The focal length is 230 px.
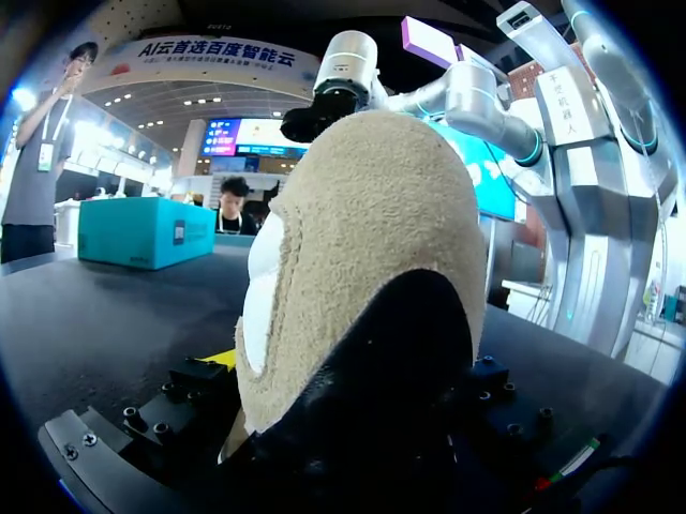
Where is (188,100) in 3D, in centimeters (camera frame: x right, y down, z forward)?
(-426.4, -450.5, 397.7)

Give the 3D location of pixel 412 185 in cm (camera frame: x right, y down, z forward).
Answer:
(2.1, -2.3, 6.3)

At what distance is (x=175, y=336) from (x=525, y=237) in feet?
7.999

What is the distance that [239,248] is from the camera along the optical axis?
2.853 ft

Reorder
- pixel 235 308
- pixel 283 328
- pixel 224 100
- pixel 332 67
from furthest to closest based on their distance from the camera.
pixel 224 100
pixel 332 67
pixel 235 308
pixel 283 328

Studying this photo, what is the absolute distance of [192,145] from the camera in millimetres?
4731

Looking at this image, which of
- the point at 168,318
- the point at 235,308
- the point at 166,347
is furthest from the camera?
the point at 235,308

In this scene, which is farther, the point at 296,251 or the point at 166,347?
the point at 166,347

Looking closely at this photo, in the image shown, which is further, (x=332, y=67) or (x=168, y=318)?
(x=332, y=67)

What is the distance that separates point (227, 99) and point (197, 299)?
7.036 m

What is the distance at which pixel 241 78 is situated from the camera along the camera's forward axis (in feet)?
13.100

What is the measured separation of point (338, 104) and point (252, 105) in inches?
268.78

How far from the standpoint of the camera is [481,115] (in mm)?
335

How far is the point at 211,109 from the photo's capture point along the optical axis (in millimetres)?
4589

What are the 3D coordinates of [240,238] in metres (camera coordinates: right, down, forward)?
(-0.502, -0.118, 1.050)

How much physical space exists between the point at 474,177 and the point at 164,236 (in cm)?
188.6

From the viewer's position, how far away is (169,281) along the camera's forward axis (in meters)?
0.285

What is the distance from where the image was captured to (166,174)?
4626mm

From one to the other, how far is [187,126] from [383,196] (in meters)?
7.391

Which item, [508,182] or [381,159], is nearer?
[381,159]

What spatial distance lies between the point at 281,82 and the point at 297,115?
6.551 m

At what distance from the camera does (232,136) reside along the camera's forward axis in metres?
5.049

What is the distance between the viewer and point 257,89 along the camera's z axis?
4588 mm
